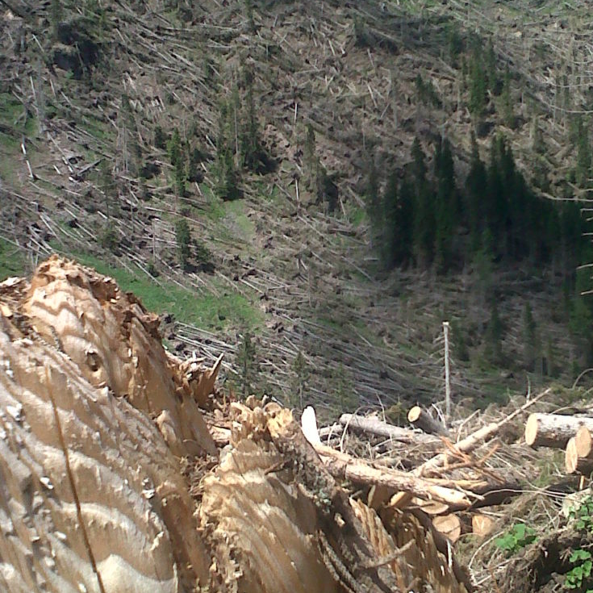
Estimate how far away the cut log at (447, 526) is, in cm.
450.4
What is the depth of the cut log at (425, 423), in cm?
715.6
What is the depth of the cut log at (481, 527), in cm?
509.6
